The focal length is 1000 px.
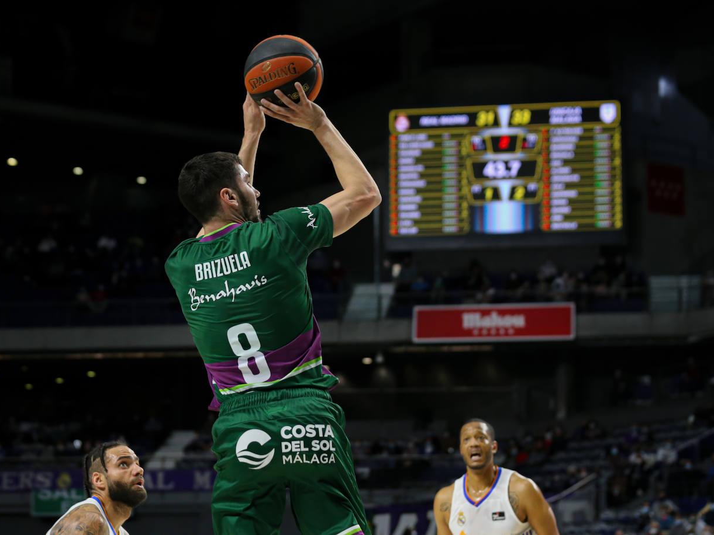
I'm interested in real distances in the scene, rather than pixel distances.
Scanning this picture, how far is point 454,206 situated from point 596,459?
19.0 feet

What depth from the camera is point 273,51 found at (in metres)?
3.78

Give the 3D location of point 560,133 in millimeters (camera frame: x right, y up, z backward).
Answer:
(4147, 2735, -20307)

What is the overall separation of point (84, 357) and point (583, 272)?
12855 millimetres

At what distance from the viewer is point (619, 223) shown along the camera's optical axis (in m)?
19.9

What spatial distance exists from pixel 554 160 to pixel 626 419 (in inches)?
278

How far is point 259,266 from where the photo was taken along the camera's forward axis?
3250 millimetres

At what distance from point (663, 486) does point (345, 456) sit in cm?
1462

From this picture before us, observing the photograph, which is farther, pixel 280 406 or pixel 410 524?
pixel 410 524

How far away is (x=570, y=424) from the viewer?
24580 mm

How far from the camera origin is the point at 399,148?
20.8 metres

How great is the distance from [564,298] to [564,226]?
250cm

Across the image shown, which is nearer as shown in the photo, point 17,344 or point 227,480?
point 227,480

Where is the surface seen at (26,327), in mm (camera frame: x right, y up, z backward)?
(-8153, -1491, -24466)

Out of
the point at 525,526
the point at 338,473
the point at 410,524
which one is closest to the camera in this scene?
the point at 338,473

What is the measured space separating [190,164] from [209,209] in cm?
17

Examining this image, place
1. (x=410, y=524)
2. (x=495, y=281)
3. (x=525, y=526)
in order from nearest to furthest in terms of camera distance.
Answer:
(x=525, y=526) → (x=410, y=524) → (x=495, y=281)

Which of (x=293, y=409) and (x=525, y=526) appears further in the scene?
(x=525, y=526)

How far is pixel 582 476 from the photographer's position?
17243 mm

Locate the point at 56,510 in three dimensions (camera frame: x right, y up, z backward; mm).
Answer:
(-5639, -4569, -18637)

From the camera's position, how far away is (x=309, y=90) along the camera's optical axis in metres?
3.82

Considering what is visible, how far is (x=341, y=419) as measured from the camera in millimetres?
3334

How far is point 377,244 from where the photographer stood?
23.1 metres
